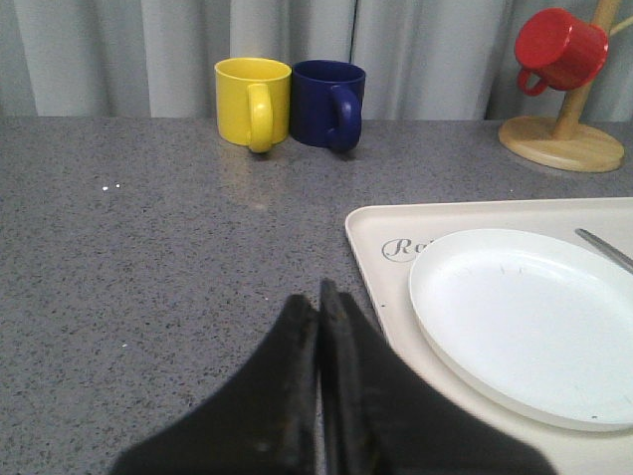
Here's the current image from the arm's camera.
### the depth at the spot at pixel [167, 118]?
622 millimeters.

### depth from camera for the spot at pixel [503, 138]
616 millimeters.

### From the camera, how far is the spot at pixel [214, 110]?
649 millimeters.

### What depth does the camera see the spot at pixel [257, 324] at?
338 millimeters.

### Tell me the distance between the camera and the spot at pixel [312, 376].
94 millimeters.

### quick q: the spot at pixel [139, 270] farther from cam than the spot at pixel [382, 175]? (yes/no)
No.

